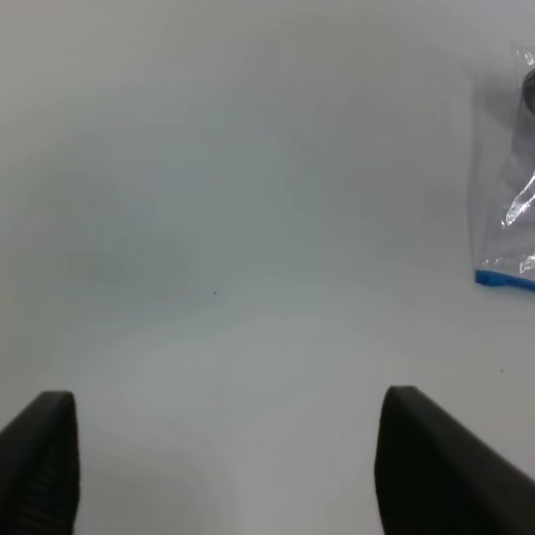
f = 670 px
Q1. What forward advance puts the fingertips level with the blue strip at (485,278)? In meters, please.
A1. Approx. 0.30 m.

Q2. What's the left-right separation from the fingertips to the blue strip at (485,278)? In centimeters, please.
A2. From here, 17 cm right.

